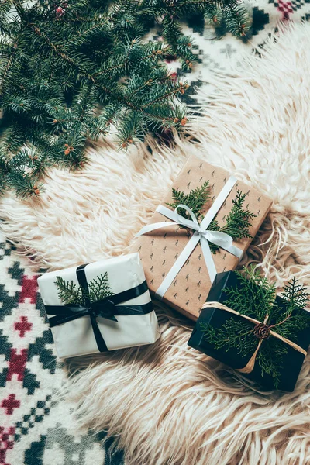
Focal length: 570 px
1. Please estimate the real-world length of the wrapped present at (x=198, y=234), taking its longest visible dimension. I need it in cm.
Around 22.5 cm
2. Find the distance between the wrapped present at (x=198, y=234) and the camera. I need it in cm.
Around 90.1 cm
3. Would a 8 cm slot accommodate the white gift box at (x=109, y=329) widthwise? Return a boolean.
False
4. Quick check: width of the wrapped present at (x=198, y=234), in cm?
Around 15.2 cm
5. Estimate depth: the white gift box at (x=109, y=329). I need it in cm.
Around 87.9 cm
